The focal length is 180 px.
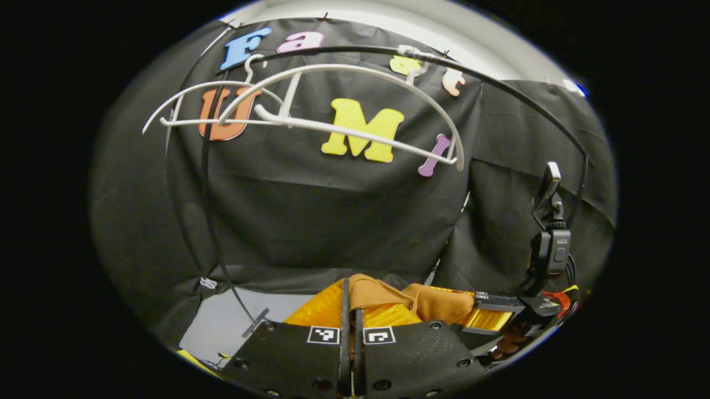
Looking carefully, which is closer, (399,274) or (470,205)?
(470,205)

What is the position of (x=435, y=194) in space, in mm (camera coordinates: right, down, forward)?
(441, -43, 897)

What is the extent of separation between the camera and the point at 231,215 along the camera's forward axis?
2.255 ft

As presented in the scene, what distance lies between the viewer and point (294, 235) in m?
0.812

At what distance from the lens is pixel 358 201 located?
80.9 centimetres

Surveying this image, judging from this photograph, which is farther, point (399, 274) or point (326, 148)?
point (399, 274)

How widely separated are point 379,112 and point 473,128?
575 millimetres

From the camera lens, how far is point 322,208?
30.70 inches

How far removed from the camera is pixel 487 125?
0.741 meters

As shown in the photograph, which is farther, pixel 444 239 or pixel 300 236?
pixel 444 239

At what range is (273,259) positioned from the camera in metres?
0.856

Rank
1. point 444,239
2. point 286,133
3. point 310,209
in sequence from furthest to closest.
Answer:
point 444,239 → point 310,209 → point 286,133

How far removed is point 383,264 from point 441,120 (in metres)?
1.023

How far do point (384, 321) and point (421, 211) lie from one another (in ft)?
3.016

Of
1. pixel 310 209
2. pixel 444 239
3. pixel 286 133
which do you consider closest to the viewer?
pixel 286 133

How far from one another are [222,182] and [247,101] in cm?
40.8

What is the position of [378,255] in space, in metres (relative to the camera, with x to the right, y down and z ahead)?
(0.139, 0.371, 1.021)

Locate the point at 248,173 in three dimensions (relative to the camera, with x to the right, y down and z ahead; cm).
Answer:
(-44.1, -13.2, 63.1)

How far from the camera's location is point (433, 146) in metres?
0.780

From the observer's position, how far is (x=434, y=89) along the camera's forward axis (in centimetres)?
67.2

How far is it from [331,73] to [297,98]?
0.193 meters

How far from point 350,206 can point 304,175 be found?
0.264 m

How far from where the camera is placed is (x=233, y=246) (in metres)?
0.764
